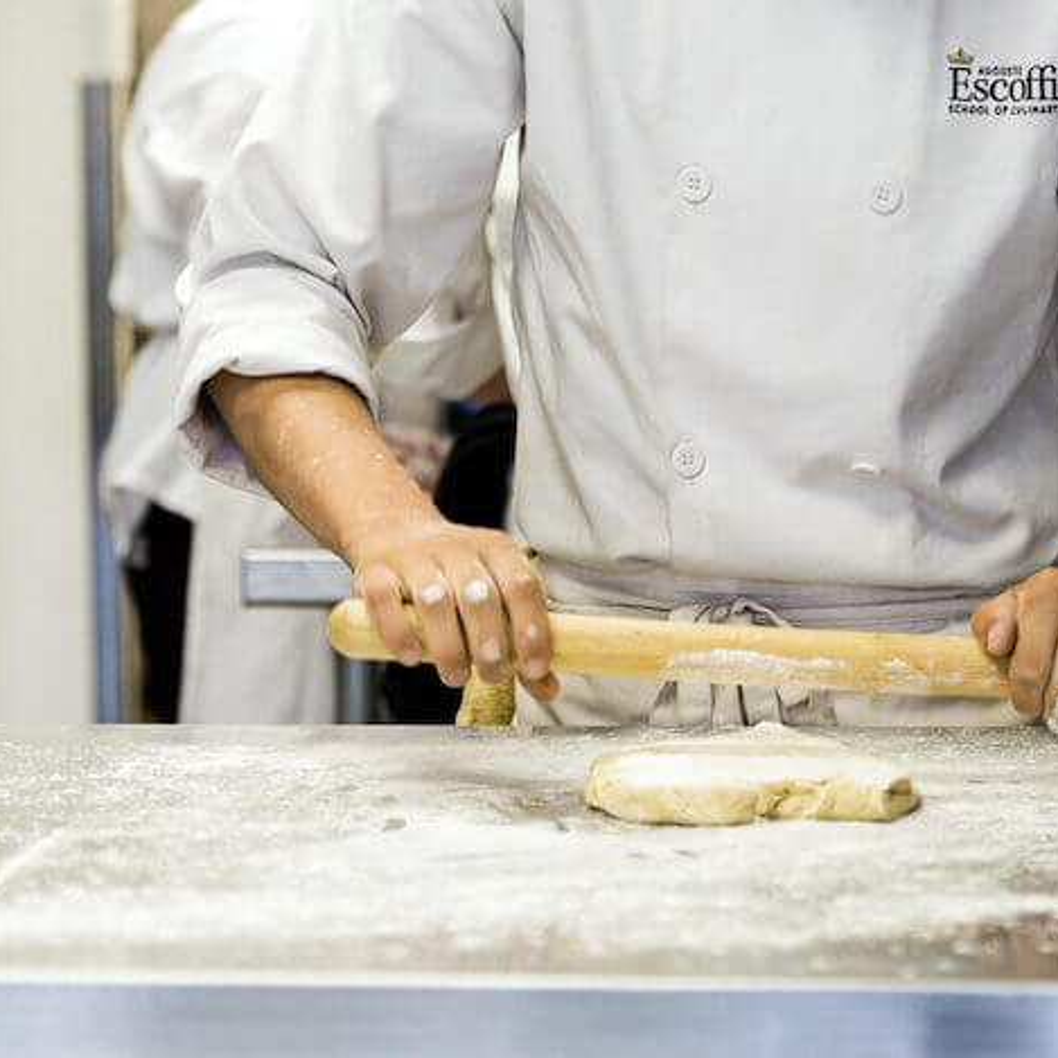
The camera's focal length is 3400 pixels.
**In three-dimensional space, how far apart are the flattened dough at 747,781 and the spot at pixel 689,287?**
That's roughly 46 cm.

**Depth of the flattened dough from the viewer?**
About 177 cm from the camera.

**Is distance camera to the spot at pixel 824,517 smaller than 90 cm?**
No

